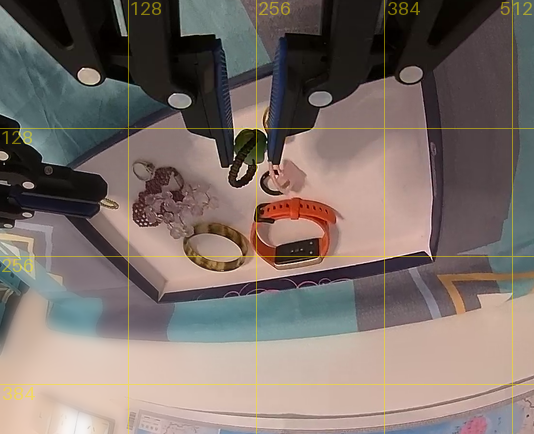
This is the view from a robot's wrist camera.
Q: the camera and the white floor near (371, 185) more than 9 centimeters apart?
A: Yes
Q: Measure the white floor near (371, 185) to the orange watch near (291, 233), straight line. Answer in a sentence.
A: The distance from the white floor near (371, 185) to the orange watch near (291, 233) is 8.3 centimeters.
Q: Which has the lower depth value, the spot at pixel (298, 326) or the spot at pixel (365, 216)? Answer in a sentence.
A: Of the spot at pixel (298, 326) and the spot at pixel (365, 216), the camera is closer to the spot at pixel (365, 216).
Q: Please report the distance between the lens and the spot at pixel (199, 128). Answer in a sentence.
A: The distance from the camera to the spot at pixel (199, 128) is 9.5 centimeters.
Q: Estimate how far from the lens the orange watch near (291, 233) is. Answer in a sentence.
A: The orange watch near (291, 233) is at a depth of 26.0 centimeters.
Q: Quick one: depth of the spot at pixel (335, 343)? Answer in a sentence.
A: Looking through the camera, the spot at pixel (335, 343) is about 30.9 centimeters away.
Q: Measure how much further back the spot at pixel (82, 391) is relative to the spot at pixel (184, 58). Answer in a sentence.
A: The depth of the spot at pixel (82, 391) exceeds that of the spot at pixel (184, 58) by 30.3 centimeters.
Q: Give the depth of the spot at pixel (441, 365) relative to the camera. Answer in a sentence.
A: The distance between the lens and the spot at pixel (441, 365) is 24.3 centimeters.
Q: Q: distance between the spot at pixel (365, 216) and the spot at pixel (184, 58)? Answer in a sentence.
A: Going straight from the spot at pixel (365, 216) to the spot at pixel (184, 58) covers 20.3 centimeters.
